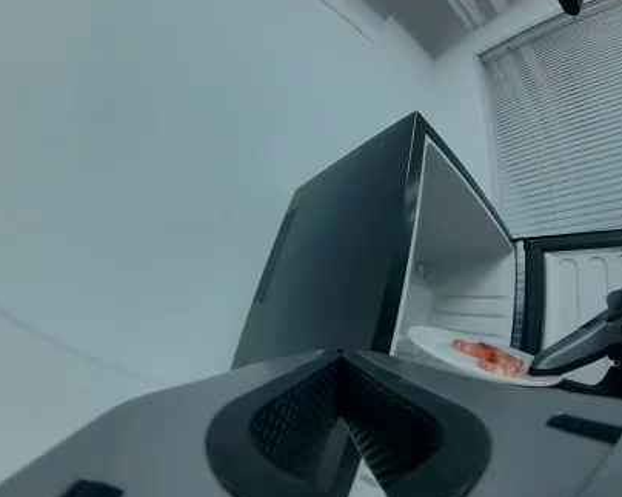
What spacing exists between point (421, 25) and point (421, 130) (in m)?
1.792

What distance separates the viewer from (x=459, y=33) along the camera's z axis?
990mm

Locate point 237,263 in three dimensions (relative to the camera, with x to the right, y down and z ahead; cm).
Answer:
(-15.0, 3.2, 47.3)

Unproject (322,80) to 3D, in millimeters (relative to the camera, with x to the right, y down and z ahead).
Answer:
(27, -547, 652)

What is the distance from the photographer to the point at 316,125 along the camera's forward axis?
0.616 meters

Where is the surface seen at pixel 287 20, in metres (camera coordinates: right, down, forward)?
(-0.109, -0.811, 0.622)

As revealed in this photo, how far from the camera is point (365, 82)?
0.751 m

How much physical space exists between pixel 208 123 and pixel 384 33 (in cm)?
114.3

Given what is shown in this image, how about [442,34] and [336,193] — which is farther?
[442,34]

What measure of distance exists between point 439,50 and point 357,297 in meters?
1.824

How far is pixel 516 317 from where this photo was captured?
0.354 m

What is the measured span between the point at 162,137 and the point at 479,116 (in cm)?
106.4

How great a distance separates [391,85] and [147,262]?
3.508 ft

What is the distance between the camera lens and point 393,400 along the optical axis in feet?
0.230

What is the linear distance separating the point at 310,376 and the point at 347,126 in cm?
73.5

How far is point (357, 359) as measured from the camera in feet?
0.321

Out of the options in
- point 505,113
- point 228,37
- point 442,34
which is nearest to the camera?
point 228,37

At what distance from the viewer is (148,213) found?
0.408 m

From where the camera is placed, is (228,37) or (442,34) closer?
(228,37)

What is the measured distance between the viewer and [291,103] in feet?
1.928

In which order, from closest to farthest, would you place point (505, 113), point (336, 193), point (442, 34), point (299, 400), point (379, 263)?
1. point (299, 400)
2. point (379, 263)
3. point (336, 193)
4. point (505, 113)
5. point (442, 34)

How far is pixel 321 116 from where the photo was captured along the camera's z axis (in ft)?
2.057

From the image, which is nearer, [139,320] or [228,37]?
[139,320]
